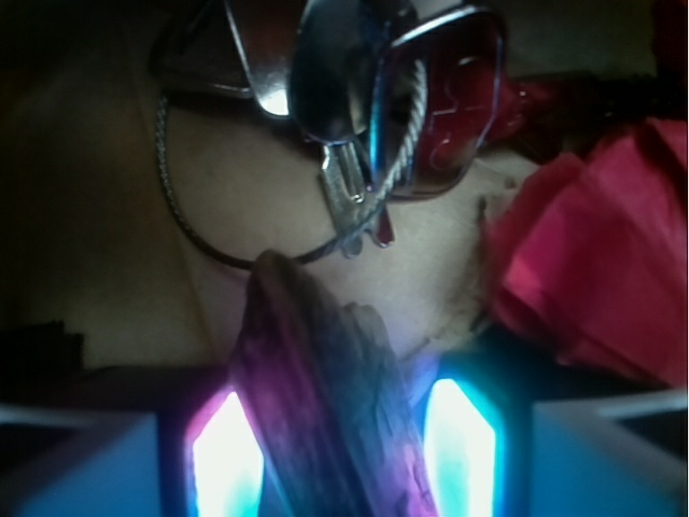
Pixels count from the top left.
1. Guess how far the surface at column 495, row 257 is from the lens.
6.1 cm
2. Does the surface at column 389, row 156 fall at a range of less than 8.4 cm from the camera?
Yes
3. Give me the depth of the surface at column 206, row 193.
6.3 cm
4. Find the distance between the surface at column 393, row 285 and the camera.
6.3 cm
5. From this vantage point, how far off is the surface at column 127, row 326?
6.0 cm
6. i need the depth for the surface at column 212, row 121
6.4 cm
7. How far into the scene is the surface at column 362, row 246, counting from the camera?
6.3 cm
